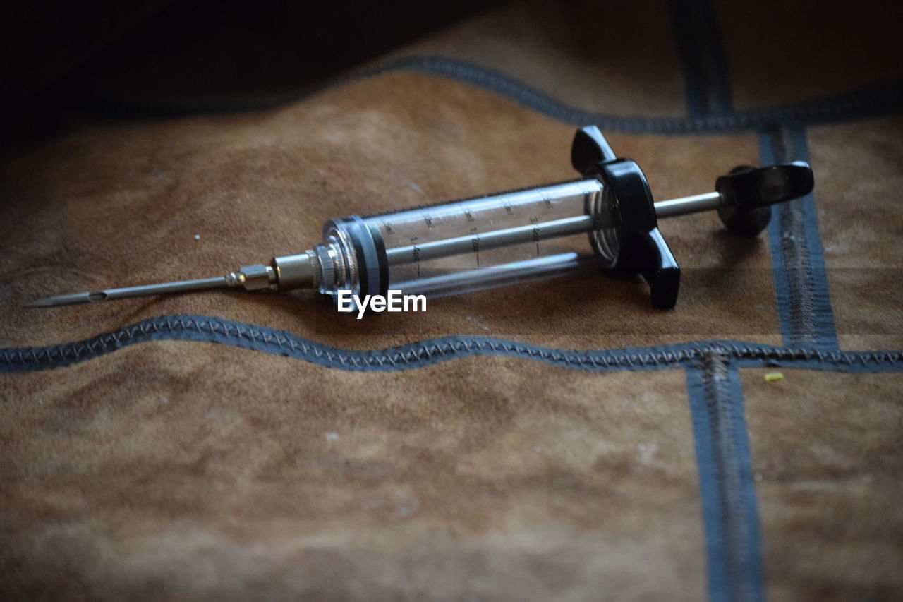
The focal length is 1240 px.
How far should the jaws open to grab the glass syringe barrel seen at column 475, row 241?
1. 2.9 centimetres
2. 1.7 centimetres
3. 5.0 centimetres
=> 1. 2.9 centimetres
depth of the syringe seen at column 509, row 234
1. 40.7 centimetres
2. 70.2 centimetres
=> 1. 40.7 centimetres
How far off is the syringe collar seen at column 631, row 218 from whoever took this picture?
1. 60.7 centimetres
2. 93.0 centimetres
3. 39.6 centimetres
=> 3. 39.6 centimetres
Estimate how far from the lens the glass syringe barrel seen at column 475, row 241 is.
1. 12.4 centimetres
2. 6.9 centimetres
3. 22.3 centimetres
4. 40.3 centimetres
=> 4. 40.3 centimetres
